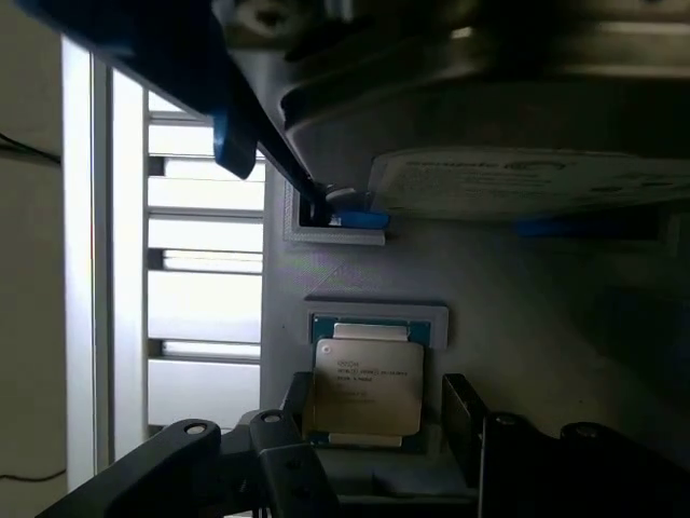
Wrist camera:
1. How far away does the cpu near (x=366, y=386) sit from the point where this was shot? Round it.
Approximately 16 centimeters.
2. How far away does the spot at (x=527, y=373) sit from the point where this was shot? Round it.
Approximately 17 centimeters.
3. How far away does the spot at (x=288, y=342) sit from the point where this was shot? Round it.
Approximately 17 centimeters.
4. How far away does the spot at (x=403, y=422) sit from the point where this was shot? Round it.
Approximately 16 centimeters.
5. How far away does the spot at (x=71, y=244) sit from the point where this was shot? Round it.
Approximately 18 centimeters.
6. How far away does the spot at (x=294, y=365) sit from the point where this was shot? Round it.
Approximately 17 centimeters.
